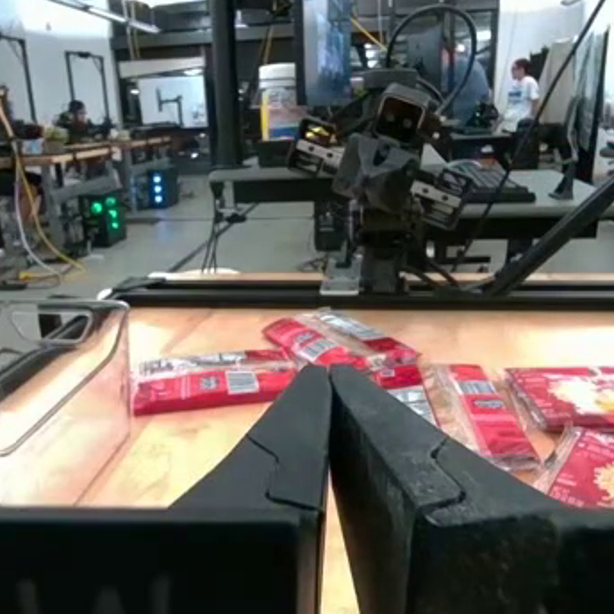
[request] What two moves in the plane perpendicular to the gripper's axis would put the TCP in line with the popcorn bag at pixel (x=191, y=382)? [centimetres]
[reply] left by 9.1, down by 20.1
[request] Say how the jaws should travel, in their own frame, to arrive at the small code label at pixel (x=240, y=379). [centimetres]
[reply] left by 4.7, down by 20.1, forward by 38.8
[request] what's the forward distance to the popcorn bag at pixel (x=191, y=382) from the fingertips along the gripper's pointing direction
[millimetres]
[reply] 381
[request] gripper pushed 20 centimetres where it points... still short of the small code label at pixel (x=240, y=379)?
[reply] Yes
